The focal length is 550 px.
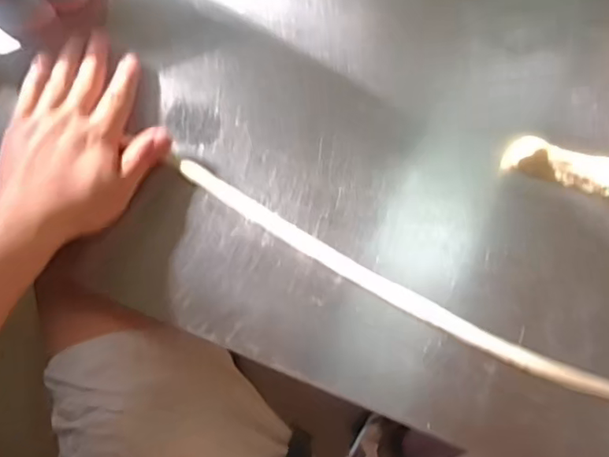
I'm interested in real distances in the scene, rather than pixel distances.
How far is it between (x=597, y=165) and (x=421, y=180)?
172mm

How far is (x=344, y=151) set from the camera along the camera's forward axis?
53.1 cm

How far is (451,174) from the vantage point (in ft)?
1.75

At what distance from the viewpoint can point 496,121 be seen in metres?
0.56

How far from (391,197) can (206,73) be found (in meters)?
0.21

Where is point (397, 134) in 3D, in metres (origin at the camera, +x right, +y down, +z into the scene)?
(0.091, -0.091, 0.538)

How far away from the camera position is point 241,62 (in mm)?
547

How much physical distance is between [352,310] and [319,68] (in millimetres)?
236

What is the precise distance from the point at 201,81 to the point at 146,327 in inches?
9.90

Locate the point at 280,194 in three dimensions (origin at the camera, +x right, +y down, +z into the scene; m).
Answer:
(-0.022, -0.031, 0.522)

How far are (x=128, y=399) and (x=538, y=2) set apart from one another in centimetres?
58.0

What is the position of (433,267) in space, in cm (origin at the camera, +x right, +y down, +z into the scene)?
(12.1, 3.6, 50.8)

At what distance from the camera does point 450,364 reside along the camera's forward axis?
0.49m

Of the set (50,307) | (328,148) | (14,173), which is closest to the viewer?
(14,173)

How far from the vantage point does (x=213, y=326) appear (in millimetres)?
495

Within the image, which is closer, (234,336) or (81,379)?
(234,336)

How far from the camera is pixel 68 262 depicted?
1.865 feet

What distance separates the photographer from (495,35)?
56.6cm

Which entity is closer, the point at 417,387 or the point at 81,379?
the point at 417,387

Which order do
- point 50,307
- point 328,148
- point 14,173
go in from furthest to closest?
point 50,307 > point 328,148 > point 14,173

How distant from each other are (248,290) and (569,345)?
1.010 ft

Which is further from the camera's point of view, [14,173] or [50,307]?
[50,307]

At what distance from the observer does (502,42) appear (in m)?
0.56
